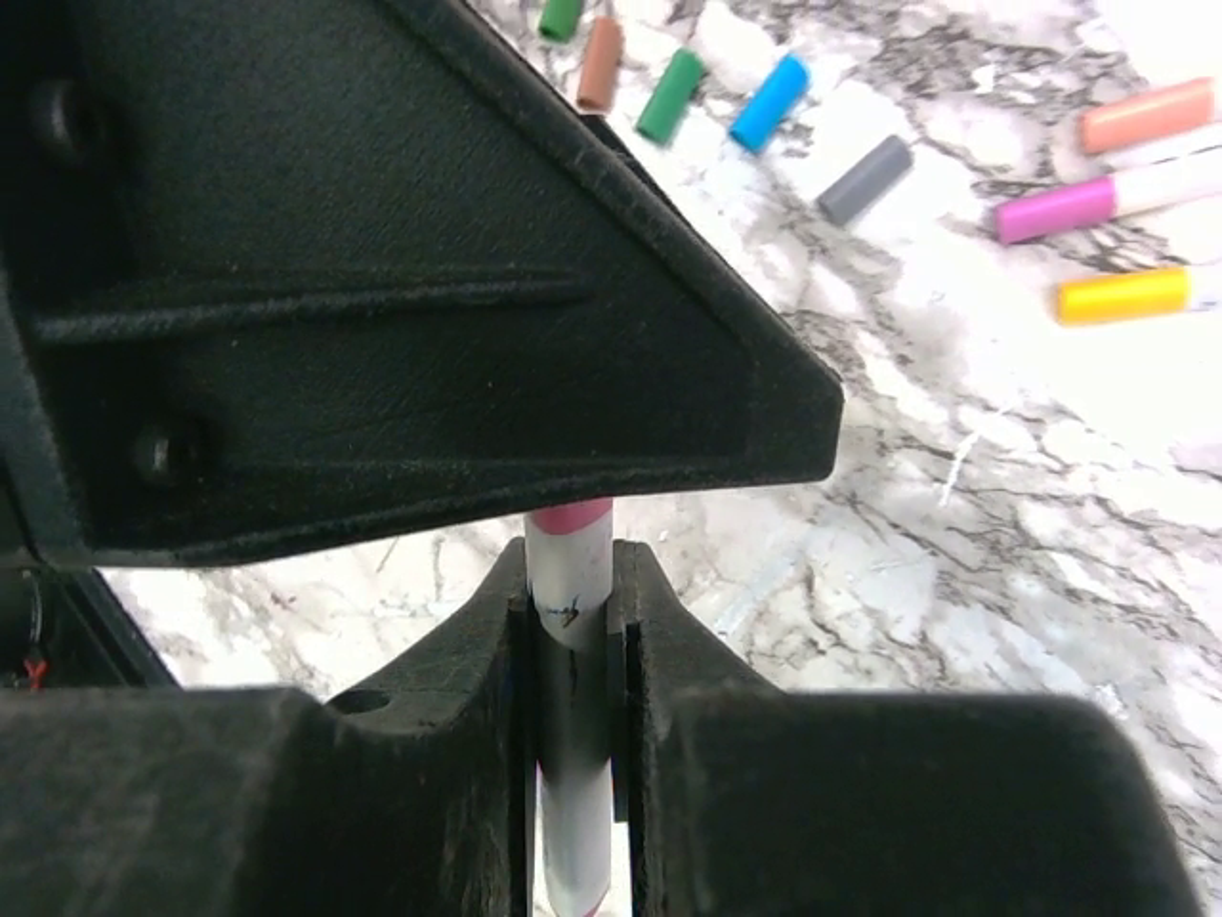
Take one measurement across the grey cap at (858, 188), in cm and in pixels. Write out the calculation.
Actual size ~ 3.2 cm
Edge pixels: (826, 217), (906, 146)
Size in the image = sqrt((906 - 826)**2 + (217 - 146)**2) = 107 px
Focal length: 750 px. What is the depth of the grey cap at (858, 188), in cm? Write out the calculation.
Distance = focal length * actual size / size in the image = 750 * 3.2 / 107 = 22.4 cm
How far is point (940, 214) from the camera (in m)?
0.236
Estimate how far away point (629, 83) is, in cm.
27.7
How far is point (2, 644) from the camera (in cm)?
36.8
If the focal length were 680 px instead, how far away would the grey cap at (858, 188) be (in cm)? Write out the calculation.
Distance = focal length * actual size / size in the image = 680 * 3.2 / 107 = 20.3 cm
